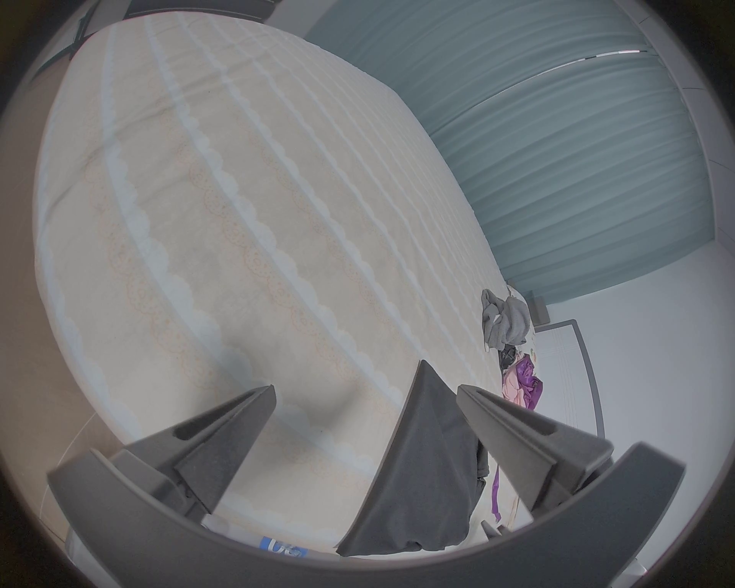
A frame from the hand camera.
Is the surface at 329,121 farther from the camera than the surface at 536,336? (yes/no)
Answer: no
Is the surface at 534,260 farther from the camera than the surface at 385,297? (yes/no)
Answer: yes
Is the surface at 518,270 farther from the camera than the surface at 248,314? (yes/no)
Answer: yes
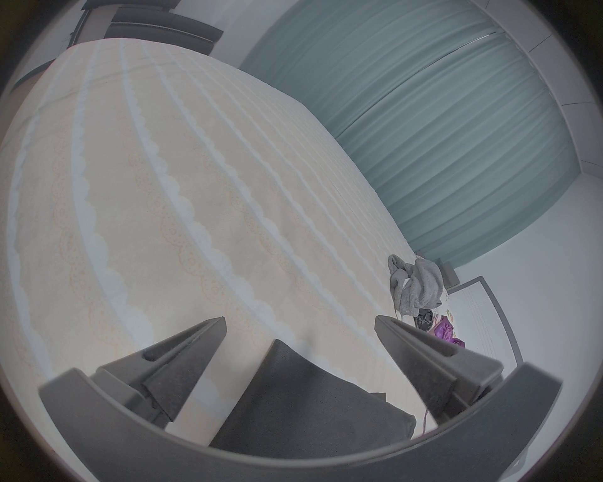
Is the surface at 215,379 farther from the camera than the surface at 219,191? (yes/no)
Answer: no
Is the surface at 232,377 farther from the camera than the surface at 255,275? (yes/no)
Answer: no
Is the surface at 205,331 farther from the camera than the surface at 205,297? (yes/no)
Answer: no
